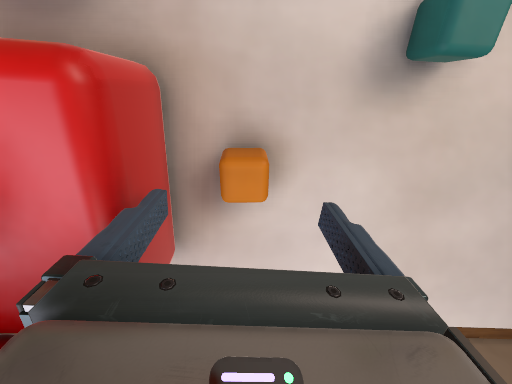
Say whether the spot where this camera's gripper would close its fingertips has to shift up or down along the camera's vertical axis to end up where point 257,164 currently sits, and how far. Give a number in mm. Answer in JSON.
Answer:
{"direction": "up", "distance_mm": 37}

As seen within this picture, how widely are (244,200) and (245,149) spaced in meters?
0.05

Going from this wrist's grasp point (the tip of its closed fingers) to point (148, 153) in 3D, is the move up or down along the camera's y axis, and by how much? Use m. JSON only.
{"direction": "up", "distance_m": 0.043}

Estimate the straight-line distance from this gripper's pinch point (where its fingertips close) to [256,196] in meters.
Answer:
0.06

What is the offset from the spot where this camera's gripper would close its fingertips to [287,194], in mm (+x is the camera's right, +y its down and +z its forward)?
(46, -9, 110)

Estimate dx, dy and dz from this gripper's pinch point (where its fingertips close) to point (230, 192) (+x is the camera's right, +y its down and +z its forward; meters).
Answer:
(-0.017, -0.011, 0.053)

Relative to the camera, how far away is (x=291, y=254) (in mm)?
311

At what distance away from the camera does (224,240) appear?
0.30 m

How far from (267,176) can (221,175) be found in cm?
4.4

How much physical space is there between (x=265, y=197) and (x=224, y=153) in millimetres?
60

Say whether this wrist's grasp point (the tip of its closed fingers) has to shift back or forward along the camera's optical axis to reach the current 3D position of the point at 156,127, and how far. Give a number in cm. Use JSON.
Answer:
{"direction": "forward", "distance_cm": 3.6}

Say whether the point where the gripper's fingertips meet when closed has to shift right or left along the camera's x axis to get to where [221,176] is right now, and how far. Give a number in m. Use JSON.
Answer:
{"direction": "left", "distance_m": 0.025}

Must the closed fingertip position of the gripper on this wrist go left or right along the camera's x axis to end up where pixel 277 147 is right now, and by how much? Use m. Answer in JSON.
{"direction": "right", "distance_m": 0.031}

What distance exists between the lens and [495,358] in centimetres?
149.5

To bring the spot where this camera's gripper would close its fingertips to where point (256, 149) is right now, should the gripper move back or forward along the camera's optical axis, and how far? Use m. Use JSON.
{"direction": "forward", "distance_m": 0.069}

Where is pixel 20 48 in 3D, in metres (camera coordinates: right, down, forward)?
(-0.114, -0.070, 0.109)

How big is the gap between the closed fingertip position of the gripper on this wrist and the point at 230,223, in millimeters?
129

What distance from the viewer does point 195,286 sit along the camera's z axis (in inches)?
2.60

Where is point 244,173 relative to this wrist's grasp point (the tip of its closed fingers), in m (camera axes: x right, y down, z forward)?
(-0.004, -0.029, 0.045)

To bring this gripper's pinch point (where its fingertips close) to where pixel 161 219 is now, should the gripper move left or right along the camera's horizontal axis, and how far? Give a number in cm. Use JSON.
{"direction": "left", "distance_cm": 5.5}
